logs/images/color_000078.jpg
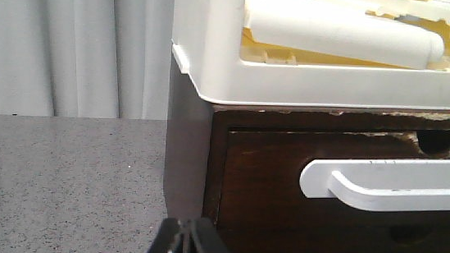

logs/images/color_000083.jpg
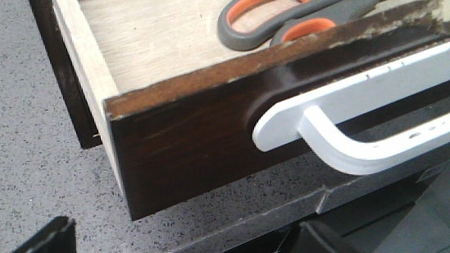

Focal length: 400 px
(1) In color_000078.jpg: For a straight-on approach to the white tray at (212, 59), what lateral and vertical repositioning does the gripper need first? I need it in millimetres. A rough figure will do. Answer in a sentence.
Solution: Move 19 mm to the right and 22 mm up to align with the white tray at (212, 59).
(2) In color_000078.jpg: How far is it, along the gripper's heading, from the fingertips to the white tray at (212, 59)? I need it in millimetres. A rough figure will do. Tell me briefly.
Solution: 174 mm more.
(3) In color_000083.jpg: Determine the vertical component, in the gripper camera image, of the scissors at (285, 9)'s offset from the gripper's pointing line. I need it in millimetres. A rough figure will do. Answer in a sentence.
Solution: Shift 53 mm up to line up.
